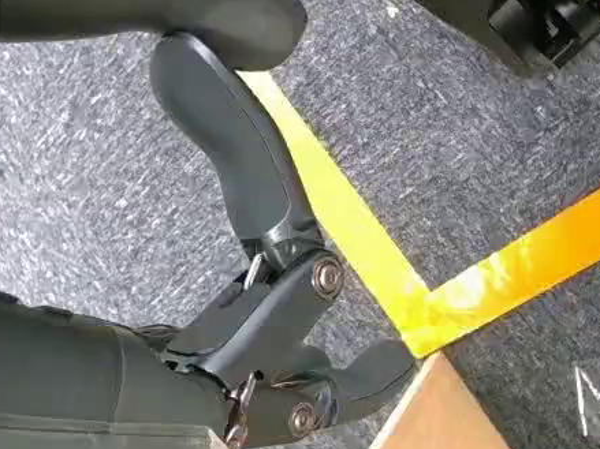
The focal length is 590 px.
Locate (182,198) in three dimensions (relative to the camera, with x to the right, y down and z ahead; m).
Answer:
(-0.160, -0.036, 0.810)

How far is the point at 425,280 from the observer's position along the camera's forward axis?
681 mm

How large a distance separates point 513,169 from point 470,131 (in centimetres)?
6.0

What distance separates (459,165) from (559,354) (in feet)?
0.74

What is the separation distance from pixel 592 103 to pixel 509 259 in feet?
0.59

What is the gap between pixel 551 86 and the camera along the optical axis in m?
0.59

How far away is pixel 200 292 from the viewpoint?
2.714 feet

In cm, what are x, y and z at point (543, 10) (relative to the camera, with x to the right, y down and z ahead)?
(9.6, -8.4, 22.7)

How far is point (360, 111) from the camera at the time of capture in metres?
0.68

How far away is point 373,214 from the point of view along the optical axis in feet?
2.27

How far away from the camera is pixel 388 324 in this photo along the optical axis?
712 millimetres

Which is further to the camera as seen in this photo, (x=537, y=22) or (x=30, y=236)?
(x=30, y=236)

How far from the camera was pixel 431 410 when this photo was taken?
0.58 m

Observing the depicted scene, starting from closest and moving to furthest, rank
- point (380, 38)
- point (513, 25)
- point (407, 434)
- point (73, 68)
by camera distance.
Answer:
point (513, 25) < point (407, 434) < point (380, 38) < point (73, 68)

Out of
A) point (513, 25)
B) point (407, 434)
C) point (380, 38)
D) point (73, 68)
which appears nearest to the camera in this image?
point (513, 25)

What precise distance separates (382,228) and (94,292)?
18.58 inches

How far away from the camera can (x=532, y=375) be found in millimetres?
645

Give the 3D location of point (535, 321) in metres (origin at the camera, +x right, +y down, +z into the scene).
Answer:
(0.252, 0.103, 0.635)

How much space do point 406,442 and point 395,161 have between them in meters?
0.30

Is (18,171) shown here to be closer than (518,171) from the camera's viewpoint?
No

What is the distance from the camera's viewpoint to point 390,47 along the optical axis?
2.144ft

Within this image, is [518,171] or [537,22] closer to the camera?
[537,22]

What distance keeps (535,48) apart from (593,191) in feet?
1.33
